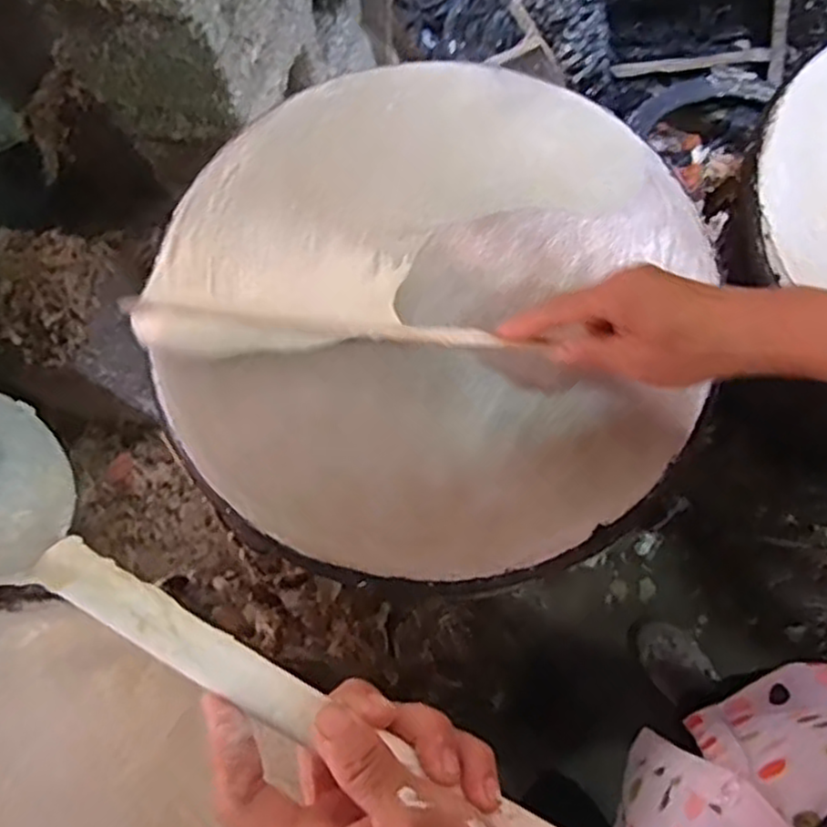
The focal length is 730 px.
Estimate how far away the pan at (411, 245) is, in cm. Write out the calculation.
Endpoints: (149, 277), (717, 277)
Physical size ≈ 38.5 cm
Size in the image = 717 − 149 = 568 px
Distance from the camera = focal length × physical size / size in the image = 730 × 38.5 / 568 = 49.5 cm
